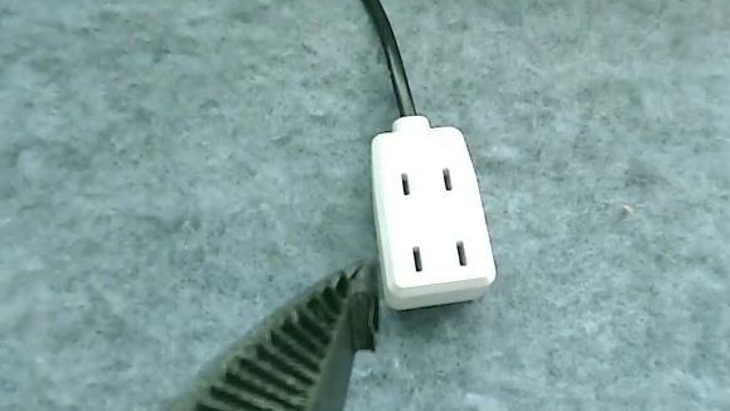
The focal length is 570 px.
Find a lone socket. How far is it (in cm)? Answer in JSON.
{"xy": [429, 218], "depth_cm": 15.6}
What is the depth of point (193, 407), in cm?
8.1
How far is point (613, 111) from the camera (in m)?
0.197
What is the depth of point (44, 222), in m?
0.170
